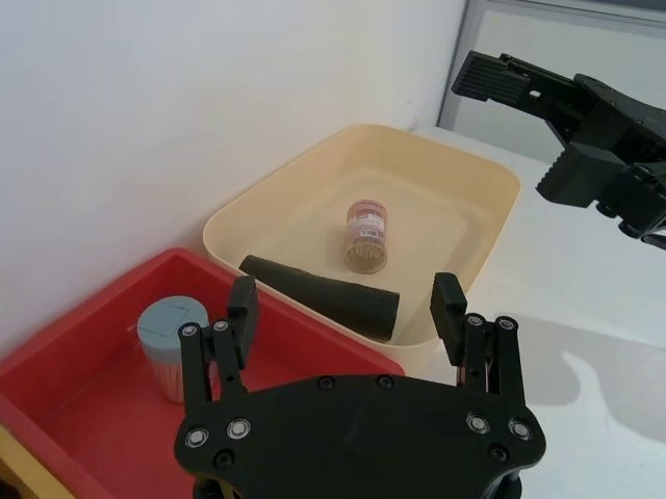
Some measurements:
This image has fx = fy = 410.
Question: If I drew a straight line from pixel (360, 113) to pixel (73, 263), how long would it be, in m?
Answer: Between pixel (360, 113) and pixel (73, 263), the distance is 0.445 m.

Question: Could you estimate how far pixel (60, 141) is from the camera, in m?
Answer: From the lens, pixel (60, 141) is about 0.268 m away.

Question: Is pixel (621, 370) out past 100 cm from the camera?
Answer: No

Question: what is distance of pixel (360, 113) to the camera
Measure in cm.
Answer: Pixel (360, 113) sits 61.7 cm from the camera.

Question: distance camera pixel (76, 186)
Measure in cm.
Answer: Relative to the camera, pixel (76, 186) sits at a depth of 28.9 cm.

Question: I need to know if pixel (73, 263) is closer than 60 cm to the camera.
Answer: Yes

